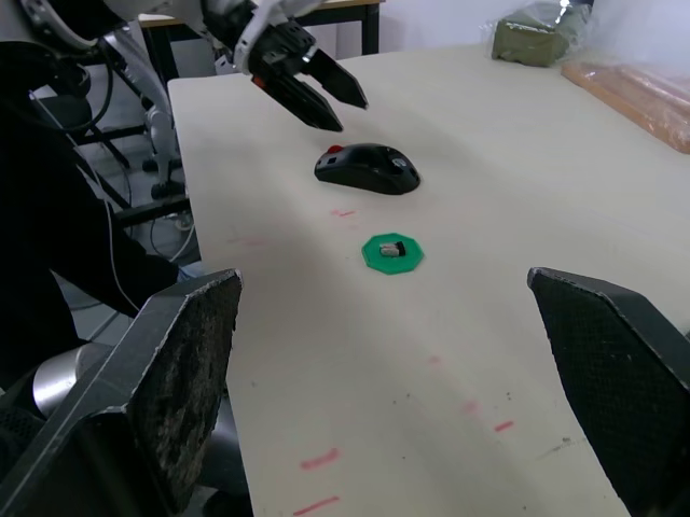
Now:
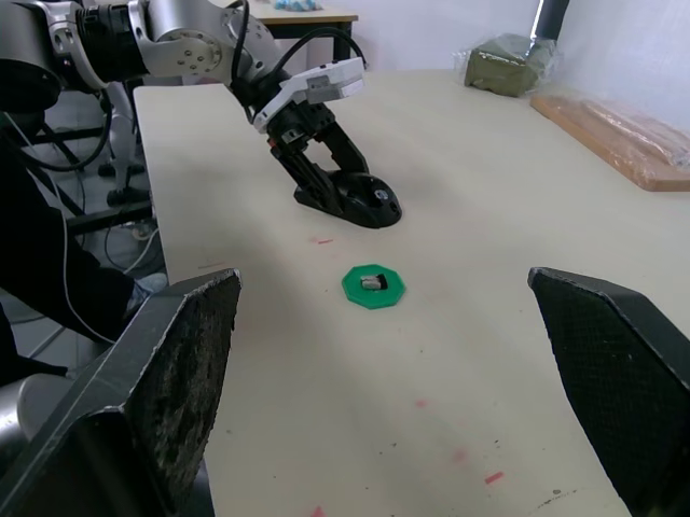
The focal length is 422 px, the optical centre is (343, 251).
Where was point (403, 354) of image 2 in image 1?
[419, 316]
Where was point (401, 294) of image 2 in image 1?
[419, 260]
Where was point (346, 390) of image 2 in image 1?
[363, 347]
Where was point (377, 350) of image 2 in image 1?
[394, 312]
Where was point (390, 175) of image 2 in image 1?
[412, 149]
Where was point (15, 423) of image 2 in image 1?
[74, 385]
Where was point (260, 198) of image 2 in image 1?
[285, 177]
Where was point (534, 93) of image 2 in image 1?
[565, 61]
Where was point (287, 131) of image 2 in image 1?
moved
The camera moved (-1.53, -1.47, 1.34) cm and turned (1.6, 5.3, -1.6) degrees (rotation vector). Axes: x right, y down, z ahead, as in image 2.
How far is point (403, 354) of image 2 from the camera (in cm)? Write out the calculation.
Match in image 1: (419, 316)
Lens distortion: small
With the camera's turn undone = (419, 316) rotated by (-1.6, -5.3, 1.6) degrees = (378, 329)
Shift in x = 378 - 403 = -25 px
Pixels from centre = 378 - 343 = 35 px
Depth = (focal length * move right - pixels from centre * move ahead) / shift = (422 * (-1.53) - 35 * 1.34) / (-25) = (-645.66 - 46.9) / (-25) = -692.56 / (-25) = 27.7 cm
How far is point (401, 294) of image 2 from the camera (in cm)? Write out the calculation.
Match in image 1: (419, 260)
Lens distortion: small
With the camera's turn undone = (419, 260) rotated by (-1.6, -5.3, 1.6) degrees = (379, 273)
Shift in x = 379 - 401 = -22 px
Pixels from centre = 379 - 343 = 36 px
Depth = (focal length * move right - pixels from centre * move ahead) / shift = (422 * (-1.53) - 36 * 1.34) / (-22) = (-645.66 - 48.24) / (-22) = -693.9 / (-22) = 31.5 cm
